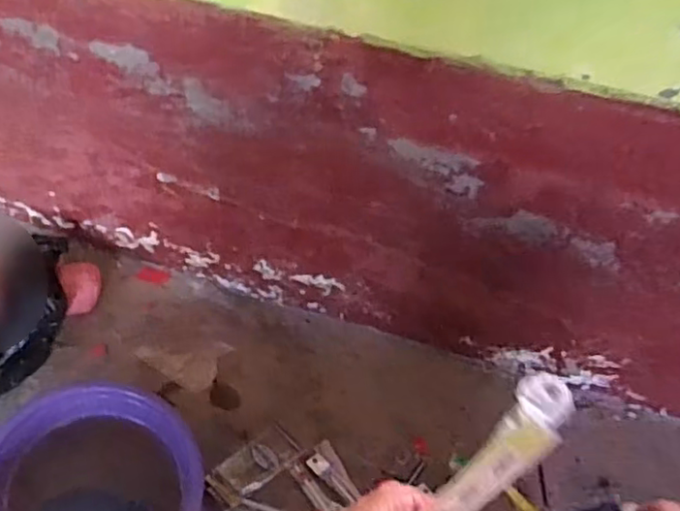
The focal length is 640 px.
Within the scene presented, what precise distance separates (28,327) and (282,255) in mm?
412

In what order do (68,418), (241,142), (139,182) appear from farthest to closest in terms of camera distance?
(139,182) > (241,142) > (68,418)

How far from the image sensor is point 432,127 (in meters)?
0.815

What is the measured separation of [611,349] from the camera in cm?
103.7

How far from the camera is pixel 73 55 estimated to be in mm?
842

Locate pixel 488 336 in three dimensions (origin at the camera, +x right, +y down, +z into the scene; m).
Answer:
(0.227, 0.137, 1.084)

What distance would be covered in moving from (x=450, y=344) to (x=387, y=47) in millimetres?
526

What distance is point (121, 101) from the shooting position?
34.76 inches

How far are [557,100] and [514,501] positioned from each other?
1.820 feet

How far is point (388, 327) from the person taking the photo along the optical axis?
110.1cm

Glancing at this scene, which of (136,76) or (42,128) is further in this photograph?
(42,128)

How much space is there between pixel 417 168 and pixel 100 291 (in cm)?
55.7

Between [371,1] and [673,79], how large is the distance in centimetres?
30.2

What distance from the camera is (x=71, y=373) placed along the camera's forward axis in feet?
3.115

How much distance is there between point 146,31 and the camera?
0.801 metres

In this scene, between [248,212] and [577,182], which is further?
[248,212]

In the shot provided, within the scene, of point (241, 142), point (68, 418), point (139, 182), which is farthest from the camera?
point (139, 182)

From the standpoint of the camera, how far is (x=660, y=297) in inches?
37.13

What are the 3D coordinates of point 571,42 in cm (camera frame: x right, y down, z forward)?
(21.1, -19.9, 71.4)

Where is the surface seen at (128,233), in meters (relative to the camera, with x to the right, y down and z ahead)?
(-0.366, -0.039, 1.066)

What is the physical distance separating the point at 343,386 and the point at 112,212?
0.481 metres

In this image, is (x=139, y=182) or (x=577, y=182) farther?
(x=139, y=182)

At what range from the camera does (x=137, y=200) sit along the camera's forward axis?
1.015 metres
